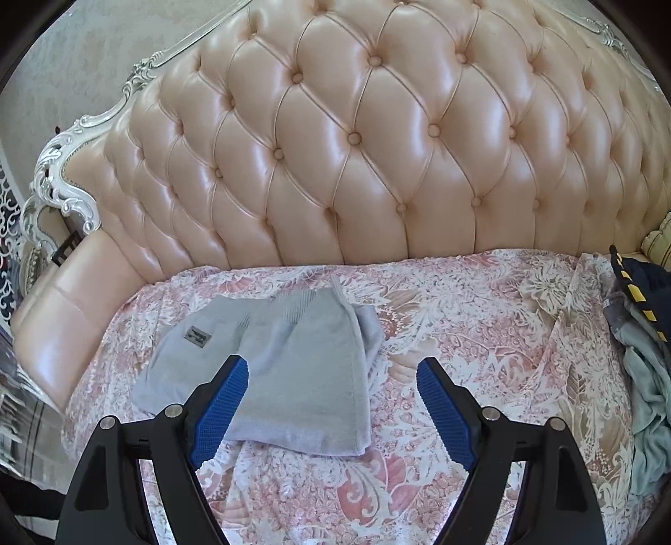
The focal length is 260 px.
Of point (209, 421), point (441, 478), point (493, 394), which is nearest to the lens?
point (209, 421)

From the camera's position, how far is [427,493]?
16.9 centimetres

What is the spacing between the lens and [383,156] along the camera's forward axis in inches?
15.06

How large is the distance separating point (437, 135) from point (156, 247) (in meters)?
0.73

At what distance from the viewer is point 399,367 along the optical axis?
0.936ft

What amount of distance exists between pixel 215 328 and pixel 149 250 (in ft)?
1.50

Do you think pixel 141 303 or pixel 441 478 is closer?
pixel 441 478

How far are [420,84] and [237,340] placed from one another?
0.48 meters

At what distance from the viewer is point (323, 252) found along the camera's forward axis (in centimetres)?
52.3

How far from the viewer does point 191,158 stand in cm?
42.4

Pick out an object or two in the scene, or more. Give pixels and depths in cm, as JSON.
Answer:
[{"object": "tufted headboard", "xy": [378, 138], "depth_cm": 36.4}, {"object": "pink floral bedspread", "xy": [482, 348], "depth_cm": 27.1}, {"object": "small dark label", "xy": [197, 336], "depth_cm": 36.2}, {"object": "folded grey garment", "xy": [277, 369], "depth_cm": 30.2}]

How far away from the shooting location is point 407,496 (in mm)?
174

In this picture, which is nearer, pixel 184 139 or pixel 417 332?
pixel 417 332

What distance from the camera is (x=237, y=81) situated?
326mm

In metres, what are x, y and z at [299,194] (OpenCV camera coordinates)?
(-0.060, -0.172, 0.445)

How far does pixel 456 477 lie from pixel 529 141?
511 millimetres

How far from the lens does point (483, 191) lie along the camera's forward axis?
1.264 feet

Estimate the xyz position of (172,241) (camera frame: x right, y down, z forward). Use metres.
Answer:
(-0.420, -0.126, 0.574)
